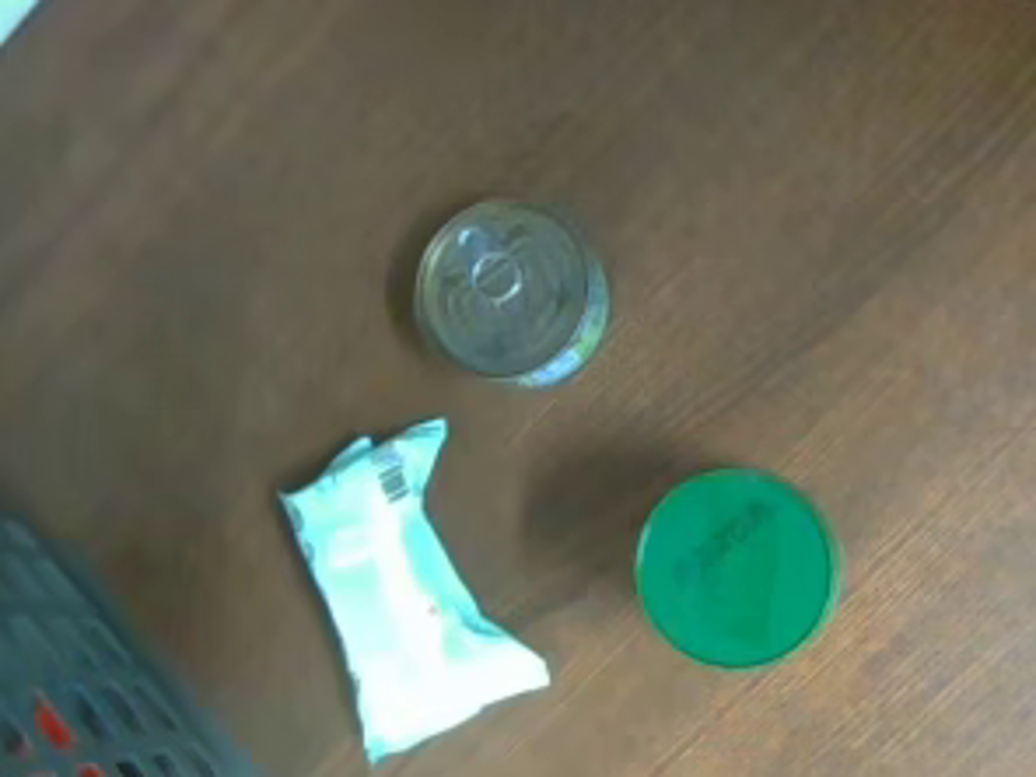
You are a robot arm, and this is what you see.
### In image coordinates where x increases rightward, what sign, negative or positive, does the horizontal displacement from the pale mint packet seen at (435,663) to the green-lidded jar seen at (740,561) have?
A. negative B. positive
B

### If the image is turned a quarter turn clockwise, does the green-lidded jar end up higher or lower than the pale mint packet seen at (435,663)?
A. higher B. lower
B

